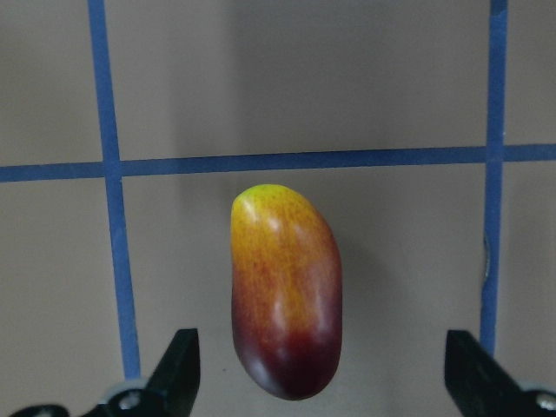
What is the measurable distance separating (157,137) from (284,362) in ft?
0.49

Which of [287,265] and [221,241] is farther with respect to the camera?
[221,241]

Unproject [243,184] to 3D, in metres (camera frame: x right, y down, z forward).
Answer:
(-0.022, -0.016, 0.247)

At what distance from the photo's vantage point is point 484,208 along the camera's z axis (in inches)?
9.70

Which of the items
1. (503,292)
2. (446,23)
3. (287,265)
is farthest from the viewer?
(503,292)

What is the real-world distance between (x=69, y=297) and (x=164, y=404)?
18.3 centimetres

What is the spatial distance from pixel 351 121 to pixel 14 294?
240 millimetres

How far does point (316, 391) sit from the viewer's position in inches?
8.39

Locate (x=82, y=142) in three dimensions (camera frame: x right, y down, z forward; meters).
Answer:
(-0.120, -0.041, 0.245)

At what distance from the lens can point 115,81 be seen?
239 millimetres

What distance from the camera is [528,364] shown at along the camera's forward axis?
26.0cm

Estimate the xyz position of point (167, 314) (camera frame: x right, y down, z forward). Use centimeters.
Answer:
(-7.3, 6.7, 26.0)

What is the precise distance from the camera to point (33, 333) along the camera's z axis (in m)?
0.26

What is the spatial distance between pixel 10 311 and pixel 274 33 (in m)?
0.24

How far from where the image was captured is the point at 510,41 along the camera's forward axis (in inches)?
9.15

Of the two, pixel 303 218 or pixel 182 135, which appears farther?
pixel 182 135

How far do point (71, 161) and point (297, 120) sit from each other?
14.0 centimetres

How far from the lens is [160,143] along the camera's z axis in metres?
0.24

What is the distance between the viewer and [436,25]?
23.2 centimetres

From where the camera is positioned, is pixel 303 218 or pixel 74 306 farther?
pixel 74 306

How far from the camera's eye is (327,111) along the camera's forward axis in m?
0.24

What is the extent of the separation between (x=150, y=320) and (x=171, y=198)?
0.08 meters

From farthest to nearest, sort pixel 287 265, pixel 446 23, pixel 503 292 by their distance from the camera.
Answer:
pixel 503 292 → pixel 446 23 → pixel 287 265
